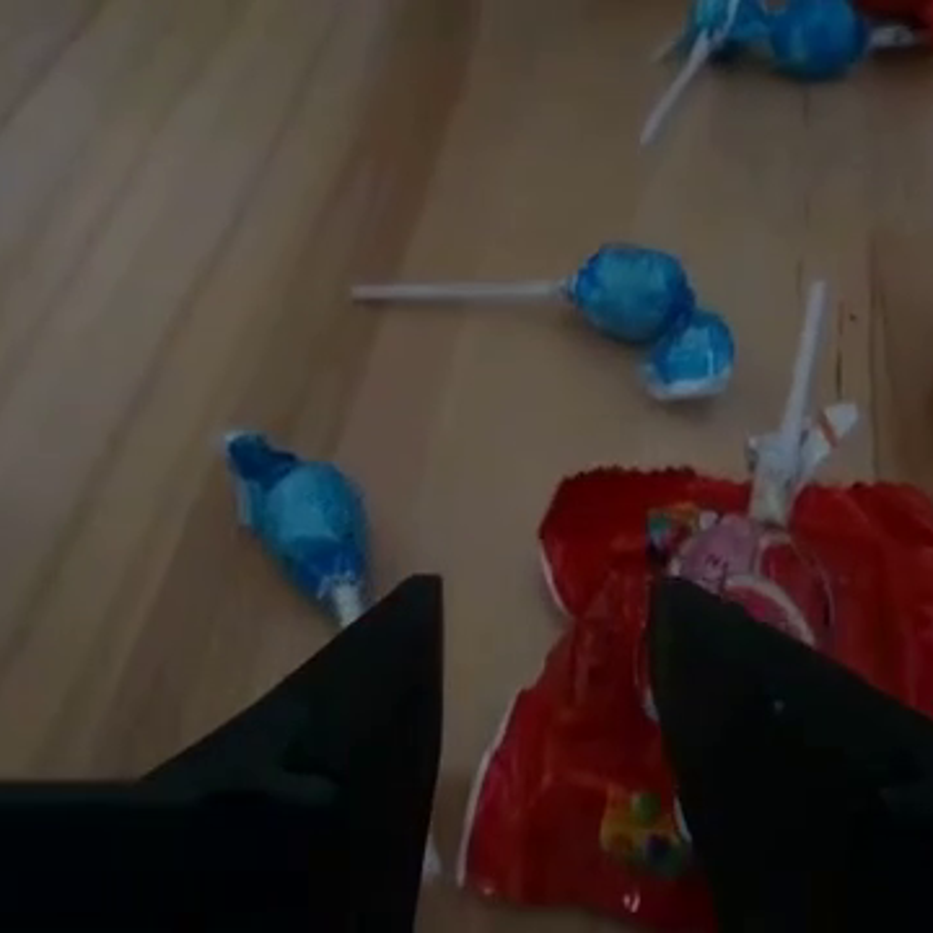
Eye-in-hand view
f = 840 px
in this photo, which way does the crumpled red packet have to slide to end up at the small blue-wrapped lollipop at <296, 514>: right or left?
Left.

Would a straight approach by the gripper come within 1 centimeter of the pink lollipop? (yes/no)
No.

In the picture, does the path from the crumpled red packet to the small blue-wrapped lollipop at <296, 514> go down or up?
Up.

Does a forward move of 3 centimeters leave the gripper's fingertips short of the small blue-wrapped lollipop at <296, 514>? (yes/no)
Yes.

